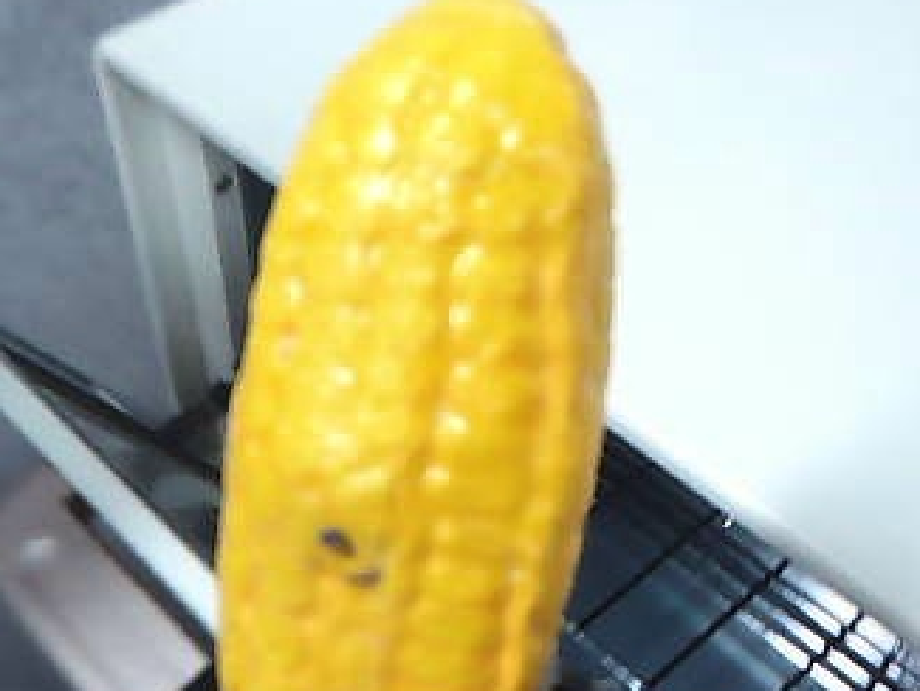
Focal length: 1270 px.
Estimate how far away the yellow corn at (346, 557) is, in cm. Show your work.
Actual size ≈ 3.1 cm
Edge pixels: (219, 546), (570, 578)
Apparent size = √((570 - 219)² + (578 - 546)²) = 352 px
Depth = focal length · actual size / apparent size = 1270 · 3.1 / 352 = 11.2 cm
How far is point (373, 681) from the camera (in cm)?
10.8
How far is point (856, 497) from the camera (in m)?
0.224
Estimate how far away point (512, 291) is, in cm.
10.1
